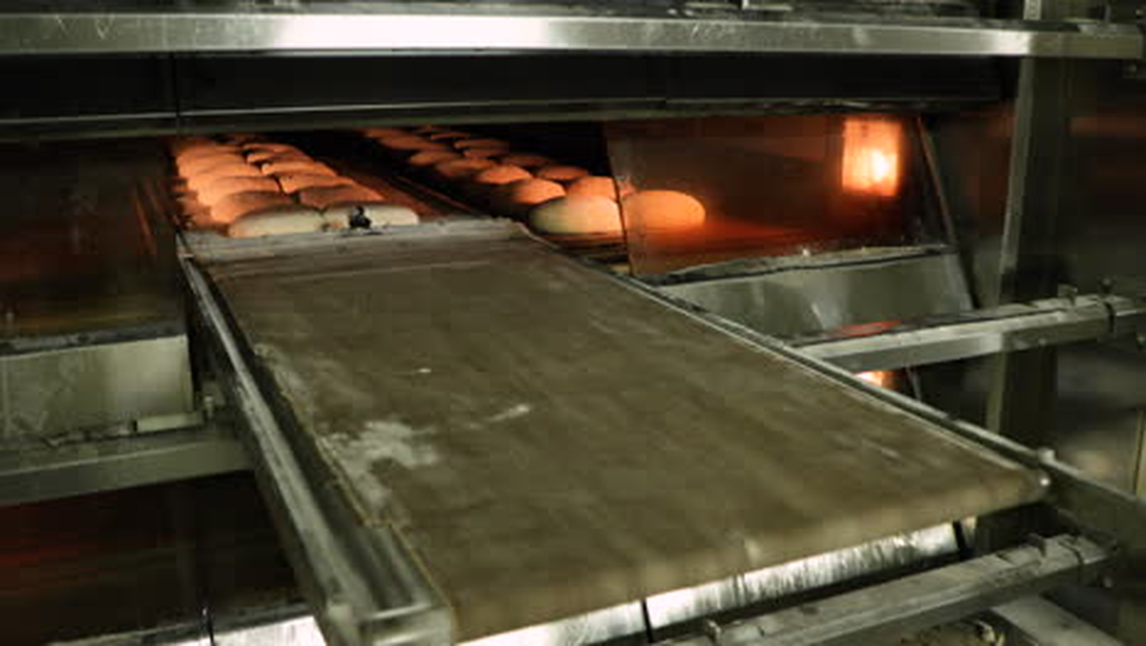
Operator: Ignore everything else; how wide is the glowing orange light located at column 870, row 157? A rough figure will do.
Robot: 0.1 meters
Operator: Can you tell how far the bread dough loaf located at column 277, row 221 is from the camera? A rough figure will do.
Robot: 3.0 meters
